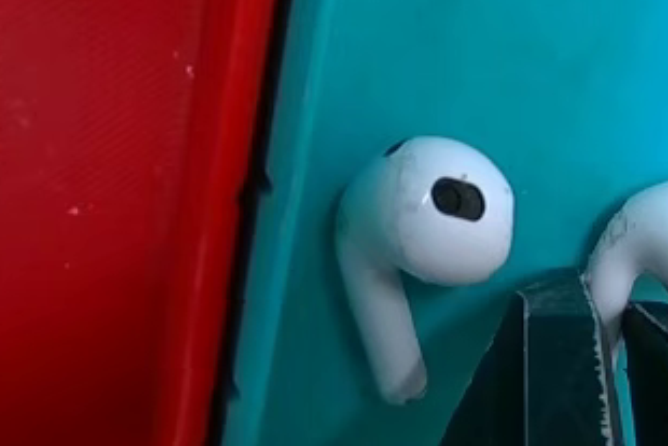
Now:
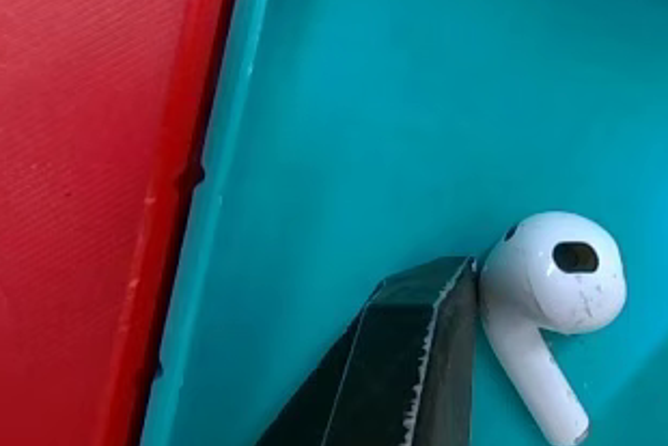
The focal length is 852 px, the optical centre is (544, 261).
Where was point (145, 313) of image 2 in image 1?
moved
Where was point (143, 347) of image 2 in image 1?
moved
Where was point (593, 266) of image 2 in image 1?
moved
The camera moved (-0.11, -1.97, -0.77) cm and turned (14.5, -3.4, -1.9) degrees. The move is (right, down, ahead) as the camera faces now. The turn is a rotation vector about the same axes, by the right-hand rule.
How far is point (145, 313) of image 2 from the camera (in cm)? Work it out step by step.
Same point in image 1: it moved, so can't triangulate
Depth by eye ≈ 7.5 cm
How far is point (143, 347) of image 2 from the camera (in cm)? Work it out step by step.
Same point in image 1: it moved, so can't triangulate
Depth by eye ≈ 7.6 cm
